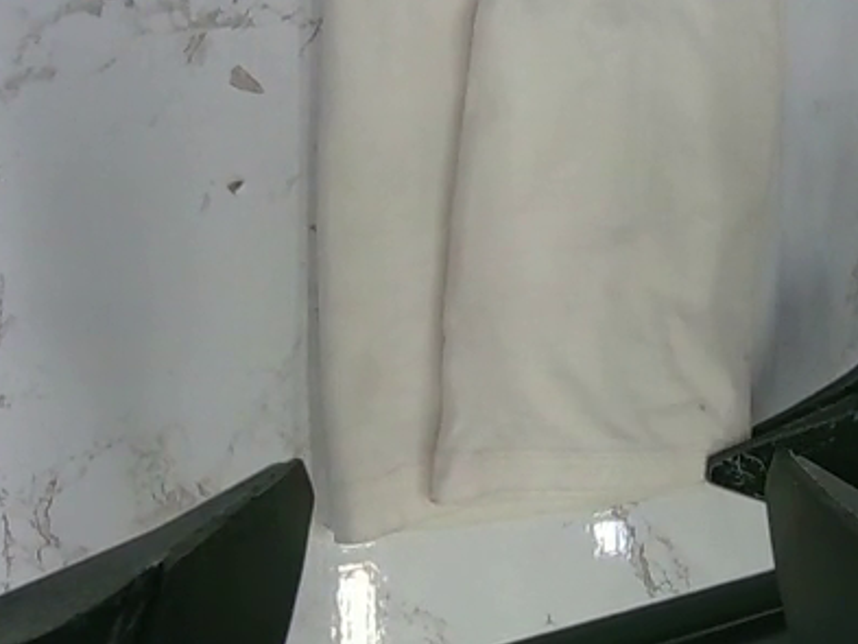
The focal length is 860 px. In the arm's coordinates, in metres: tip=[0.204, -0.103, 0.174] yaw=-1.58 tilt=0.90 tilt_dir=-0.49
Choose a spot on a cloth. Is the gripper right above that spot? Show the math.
Cloth: pixel (553, 31)
Going straight down, the gripper lands at: (294, 384)
Error right in the picture ≈ 0.101 m
Error up in the picture ≈ 0.128 m
Picture right, in the arm's axes = (cos(yaw), sin(yaw)) = (cos(-1.58), sin(-1.58)) = (-0.009, -1.000)
Picture up, in the arm's axes = (-sin(yaw), cos(yaw)) = (1.000, -0.009)
Move = error right × picture right + error up × picture up = 0.101 × (-0.009, -1.000) + 0.128 × (1.000, -0.009) = (0.127, -0.102) m
New position = tip + move = (0.204, -0.103) + (0.127, -0.102) = (0.331, -0.205) m
Distance to move = √(0.127² + (-0.102)²) = 0.163 m
Lined up (within 0.02 m)? 0.163 ≥ 0.02, so no
